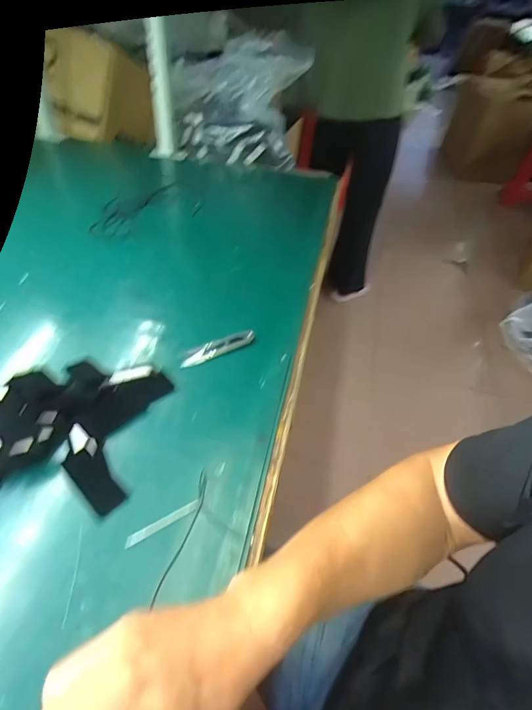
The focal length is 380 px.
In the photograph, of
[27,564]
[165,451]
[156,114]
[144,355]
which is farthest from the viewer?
[156,114]

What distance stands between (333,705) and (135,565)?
24.3 centimetres

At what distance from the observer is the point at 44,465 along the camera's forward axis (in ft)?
1.230

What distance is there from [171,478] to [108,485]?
61 millimetres

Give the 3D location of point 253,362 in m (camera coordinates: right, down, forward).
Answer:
(-0.016, 0.010, 0.500)

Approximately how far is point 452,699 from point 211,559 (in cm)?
19.8

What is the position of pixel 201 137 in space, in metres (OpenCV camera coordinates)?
(-0.158, -0.529, 0.921)

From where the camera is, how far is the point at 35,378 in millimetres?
441

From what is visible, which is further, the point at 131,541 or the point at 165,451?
the point at 165,451

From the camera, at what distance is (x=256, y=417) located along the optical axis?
0.433 metres

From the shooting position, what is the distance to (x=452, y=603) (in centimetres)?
30.5

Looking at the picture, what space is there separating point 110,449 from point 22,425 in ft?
0.290

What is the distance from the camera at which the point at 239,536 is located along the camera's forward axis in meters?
0.344

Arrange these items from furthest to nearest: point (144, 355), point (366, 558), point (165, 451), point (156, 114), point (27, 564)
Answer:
point (156, 114) → point (144, 355) → point (165, 451) → point (27, 564) → point (366, 558)

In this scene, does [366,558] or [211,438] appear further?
[211,438]

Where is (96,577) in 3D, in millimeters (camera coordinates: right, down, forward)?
(-142, 186, 317)

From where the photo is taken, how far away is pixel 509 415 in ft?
5.707

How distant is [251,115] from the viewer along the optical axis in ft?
2.898

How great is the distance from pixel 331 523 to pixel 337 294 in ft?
5.217

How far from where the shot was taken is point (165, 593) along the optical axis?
31.2cm

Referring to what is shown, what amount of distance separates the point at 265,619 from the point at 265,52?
0.994m

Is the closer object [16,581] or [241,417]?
[16,581]

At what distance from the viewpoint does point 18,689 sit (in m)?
0.264
